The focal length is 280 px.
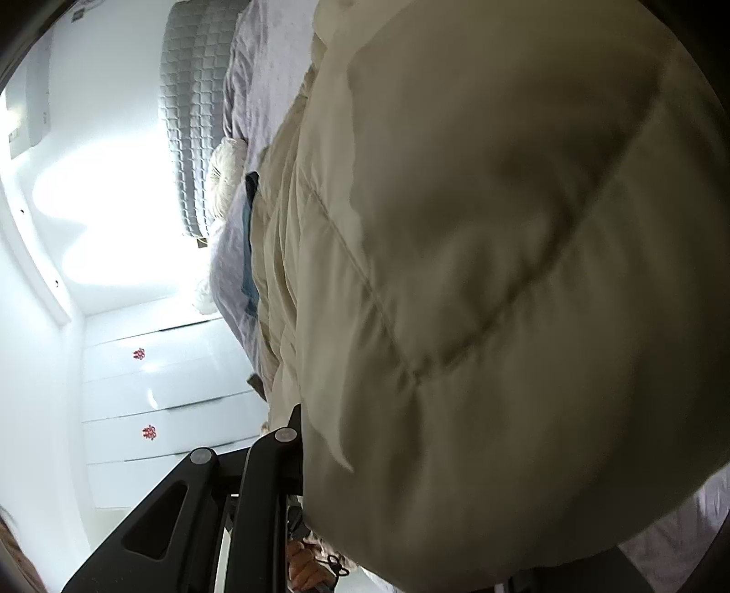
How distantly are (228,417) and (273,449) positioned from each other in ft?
6.462

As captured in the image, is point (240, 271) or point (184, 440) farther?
point (184, 440)

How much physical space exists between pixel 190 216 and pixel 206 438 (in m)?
1.466

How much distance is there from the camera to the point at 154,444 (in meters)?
1.349

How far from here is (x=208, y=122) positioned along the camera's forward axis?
1.035m

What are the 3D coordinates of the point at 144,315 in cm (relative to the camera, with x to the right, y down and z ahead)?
(-179.9, 8.4, 183.7)

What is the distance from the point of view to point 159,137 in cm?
105.2

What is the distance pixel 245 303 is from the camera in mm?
850

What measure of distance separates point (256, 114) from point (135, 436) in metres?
2.054

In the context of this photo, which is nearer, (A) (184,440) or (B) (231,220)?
(B) (231,220)

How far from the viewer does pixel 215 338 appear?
1960 millimetres

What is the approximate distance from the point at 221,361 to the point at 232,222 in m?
1.432

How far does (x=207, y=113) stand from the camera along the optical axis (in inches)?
39.02

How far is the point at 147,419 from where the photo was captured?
4.670 feet

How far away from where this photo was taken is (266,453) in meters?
0.072

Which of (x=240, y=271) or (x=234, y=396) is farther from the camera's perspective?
(x=234, y=396)

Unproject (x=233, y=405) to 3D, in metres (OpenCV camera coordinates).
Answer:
(-0.881, 0.704, 1.741)

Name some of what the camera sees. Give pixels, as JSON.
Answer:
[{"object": "jacket", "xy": [502, 273]}]
